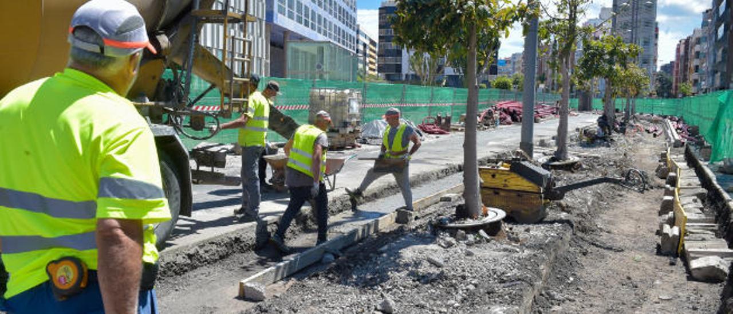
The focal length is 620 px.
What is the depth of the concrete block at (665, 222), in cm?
903.9
